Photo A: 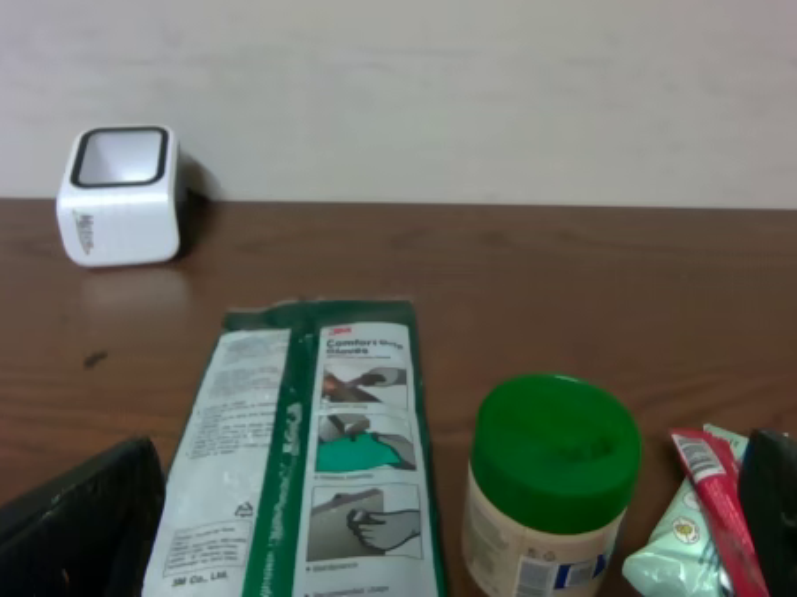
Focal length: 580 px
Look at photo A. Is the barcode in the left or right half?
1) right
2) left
1
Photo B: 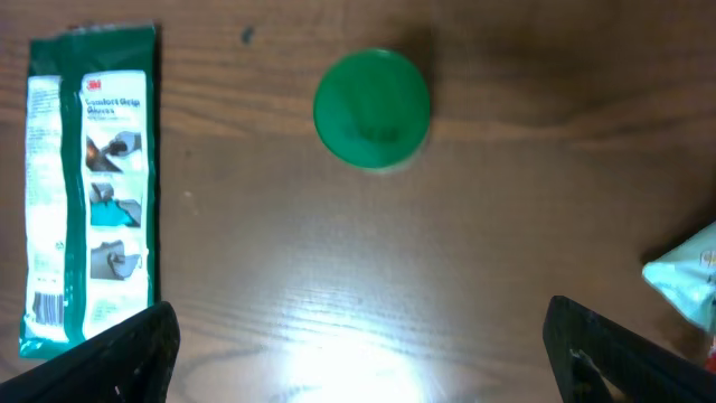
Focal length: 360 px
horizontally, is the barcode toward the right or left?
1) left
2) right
1
